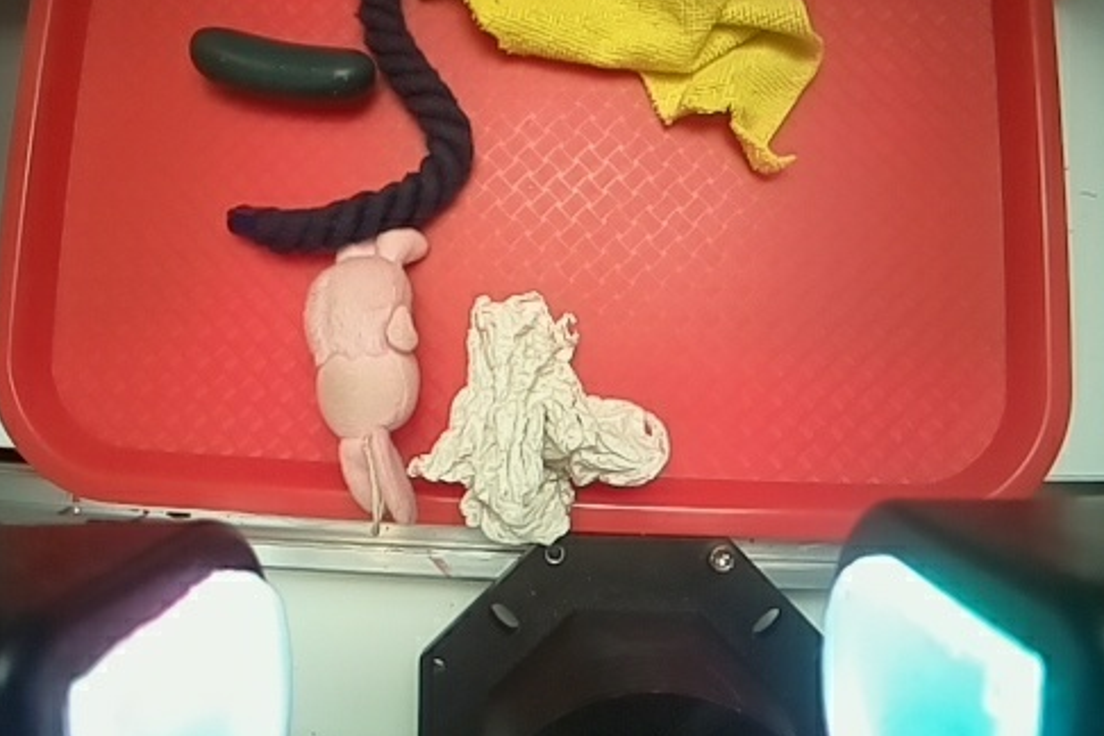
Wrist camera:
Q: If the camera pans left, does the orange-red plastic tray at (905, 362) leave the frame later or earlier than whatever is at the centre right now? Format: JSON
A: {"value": "earlier"}
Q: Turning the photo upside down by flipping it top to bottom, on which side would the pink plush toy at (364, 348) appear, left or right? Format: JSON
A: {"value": "left"}
